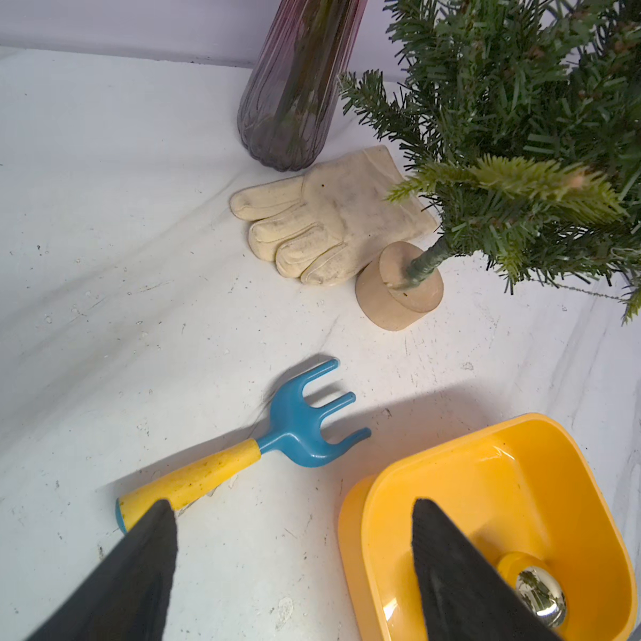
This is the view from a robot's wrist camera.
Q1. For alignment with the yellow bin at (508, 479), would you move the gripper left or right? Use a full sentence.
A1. Relative to the end effector, the yellow bin falls on the right.

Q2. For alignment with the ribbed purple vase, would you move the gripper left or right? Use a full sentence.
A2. Relative to the end effector, the ribbed purple vase falls on the left.

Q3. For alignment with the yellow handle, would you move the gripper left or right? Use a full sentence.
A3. Relative to the end effector, the yellow handle falls on the left.

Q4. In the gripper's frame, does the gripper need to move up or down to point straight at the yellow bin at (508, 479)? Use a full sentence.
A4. To aim directly at the yellow bin at (508, 479), the end effector must shift, in its own frame, down.

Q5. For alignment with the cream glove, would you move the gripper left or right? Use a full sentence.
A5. Relative to the end effector, the cream glove falls on the right.

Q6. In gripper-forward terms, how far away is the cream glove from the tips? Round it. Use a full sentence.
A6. The forward offset of the cream glove from the gripper's fingertips along the gripper's axis is 35 centimetres.

